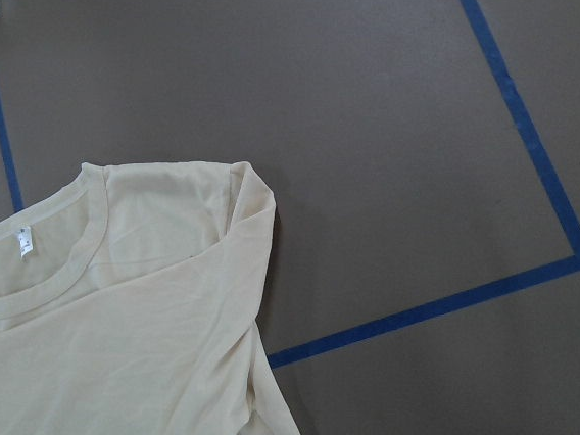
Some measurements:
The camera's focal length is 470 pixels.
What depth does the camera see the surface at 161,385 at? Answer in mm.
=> In camera coordinates, the surface at 161,385 has a depth of 344 mm.
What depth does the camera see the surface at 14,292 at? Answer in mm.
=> In camera coordinates, the surface at 14,292 has a depth of 403 mm.
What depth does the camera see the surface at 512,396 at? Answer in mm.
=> In camera coordinates, the surface at 512,396 has a depth of 294 mm.
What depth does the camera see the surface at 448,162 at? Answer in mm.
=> In camera coordinates, the surface at 448,162 has a depth of 320 mm.
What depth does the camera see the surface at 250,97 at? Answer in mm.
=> In camera coordinates, the surface at 250,97 has a depth of 364 mm.
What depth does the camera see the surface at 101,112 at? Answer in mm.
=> In camera coordinates, the surface at 101,112 has a depth of 400 mm.
